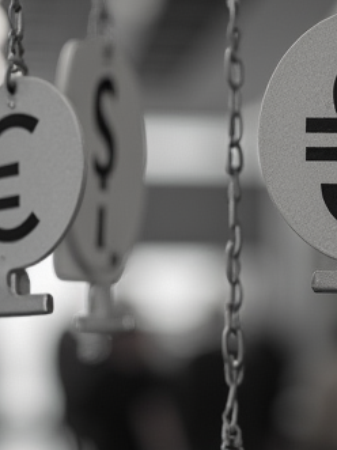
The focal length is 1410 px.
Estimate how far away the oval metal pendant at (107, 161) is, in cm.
183.9
